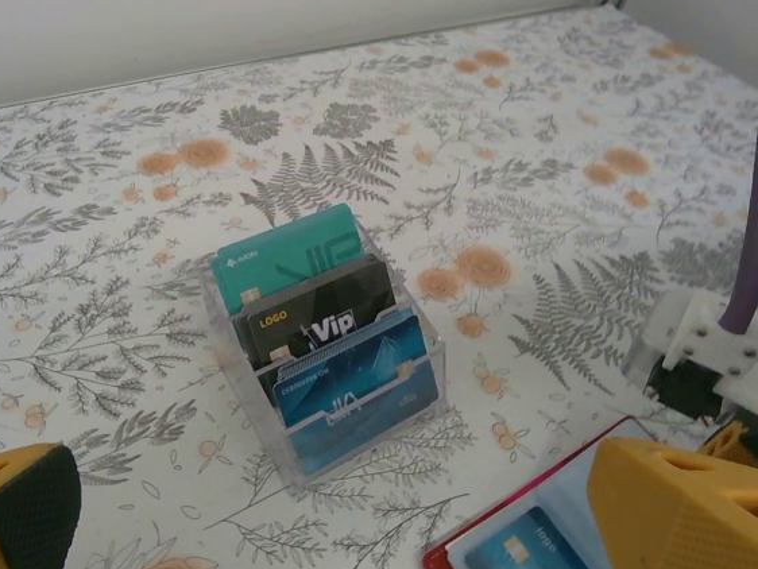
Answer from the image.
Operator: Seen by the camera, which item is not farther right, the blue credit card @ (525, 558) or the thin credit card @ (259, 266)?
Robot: the thin credit card
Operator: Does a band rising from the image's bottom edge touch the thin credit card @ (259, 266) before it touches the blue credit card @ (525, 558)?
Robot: no
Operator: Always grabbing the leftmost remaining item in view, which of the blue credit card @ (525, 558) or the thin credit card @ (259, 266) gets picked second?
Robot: the blue credit card
